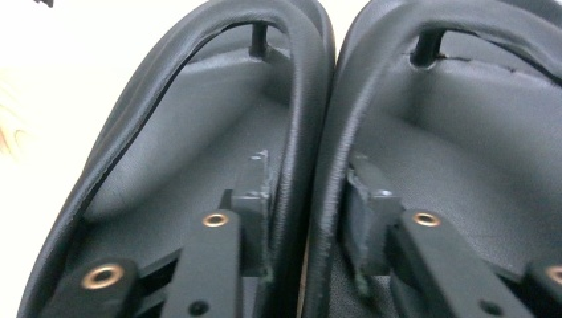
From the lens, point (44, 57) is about 24.1 cm away.
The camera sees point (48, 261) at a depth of 10.2 cm.
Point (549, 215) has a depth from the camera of 9.6 cm.
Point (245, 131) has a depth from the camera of 14.1 cm.
